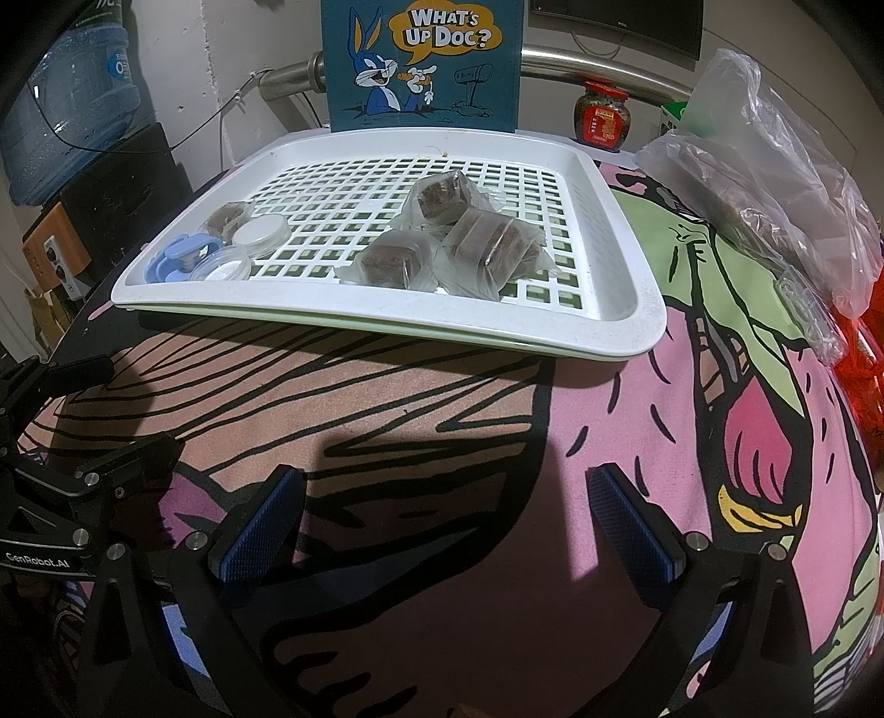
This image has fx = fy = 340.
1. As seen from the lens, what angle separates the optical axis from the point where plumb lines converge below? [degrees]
38°
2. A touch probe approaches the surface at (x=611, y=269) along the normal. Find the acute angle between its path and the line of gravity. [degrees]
77°
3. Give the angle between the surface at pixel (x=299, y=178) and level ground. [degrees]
1°
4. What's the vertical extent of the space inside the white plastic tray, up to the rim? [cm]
2.7 cm
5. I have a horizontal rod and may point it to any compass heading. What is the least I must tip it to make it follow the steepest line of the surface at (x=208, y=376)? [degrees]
0°
